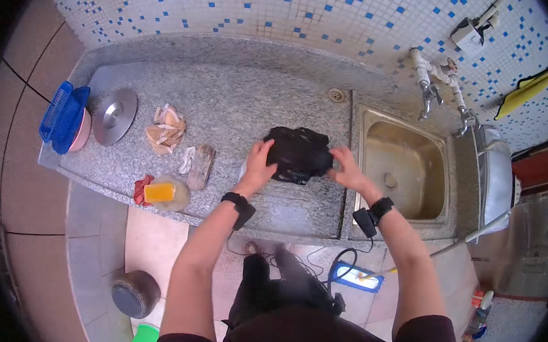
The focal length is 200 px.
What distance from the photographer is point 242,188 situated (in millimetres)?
421

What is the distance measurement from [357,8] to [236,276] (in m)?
1.63

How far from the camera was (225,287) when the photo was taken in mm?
1292

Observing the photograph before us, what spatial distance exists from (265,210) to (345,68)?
55.3 cm

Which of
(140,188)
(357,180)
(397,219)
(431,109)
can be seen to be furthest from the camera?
(431,109)

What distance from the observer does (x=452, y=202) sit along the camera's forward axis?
0.69m

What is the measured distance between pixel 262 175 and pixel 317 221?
254 millimetres

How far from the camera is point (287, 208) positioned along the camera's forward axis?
58.9 centimetres

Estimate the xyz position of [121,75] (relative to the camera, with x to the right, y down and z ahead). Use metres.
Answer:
(-0.650, -0.392, 0.567)

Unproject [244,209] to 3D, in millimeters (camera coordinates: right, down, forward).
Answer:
(-64, 84, 420)

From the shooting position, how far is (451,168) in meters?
0.75

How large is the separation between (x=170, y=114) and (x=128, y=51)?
0.43 m

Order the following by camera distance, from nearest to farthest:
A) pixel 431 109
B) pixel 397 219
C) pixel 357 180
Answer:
pixel 397 219
pixel 357 180
pixel 431 109

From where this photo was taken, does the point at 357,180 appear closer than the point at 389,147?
Yes

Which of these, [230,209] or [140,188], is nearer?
[230,209]

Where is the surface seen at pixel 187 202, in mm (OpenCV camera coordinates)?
(-258, 94, 540)

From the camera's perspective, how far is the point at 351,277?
1.36 m

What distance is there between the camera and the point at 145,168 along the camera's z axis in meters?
0.57

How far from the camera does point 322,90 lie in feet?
2.27

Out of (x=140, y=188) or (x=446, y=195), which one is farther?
(x=446, y=195)

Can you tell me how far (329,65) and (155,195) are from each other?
2.227 feet

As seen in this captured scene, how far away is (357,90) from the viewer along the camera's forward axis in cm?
69.6

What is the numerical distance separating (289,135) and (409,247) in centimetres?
41.4
